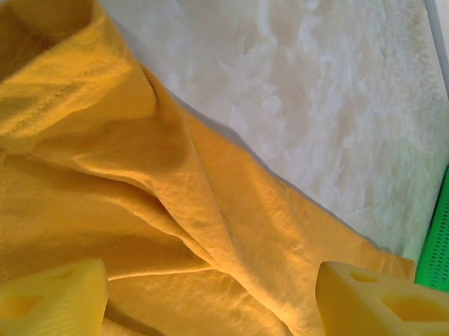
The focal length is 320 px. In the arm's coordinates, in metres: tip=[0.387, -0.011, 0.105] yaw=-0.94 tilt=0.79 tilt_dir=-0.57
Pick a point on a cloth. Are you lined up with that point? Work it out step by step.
Cloth: pixel (80, 162)
Going straight down, the gripper lands at: (92, 206)
Offset right in the picture ≈ -0.007 m
Offset up in the picture ≈ 0.024 m
Picture right, in the arm's axes = (cos(yaw), sin(yaw)) = (cos(-0.94), sin(-0.94)) = (0.590, -0.808)
Picture up, in the arm's axes = (-sin(yaw), cos(yaw)) = (0.808, 0.590)
Move = offset right × picture right + offset up × picture up = -0.007 × (0.590, -0.808) + 0.024 × (0.808, 0.590) = (0.015, 0.020) m
New position = tip + move = (0.387, -0.011) + (0.015, 0.020) = (0.402, 0.009) m
Length of the move = √(0.015² + 0.020²) = 0.025 m
Lined up (within 0.02 m)? 0.025 ≥ 0.02, so no
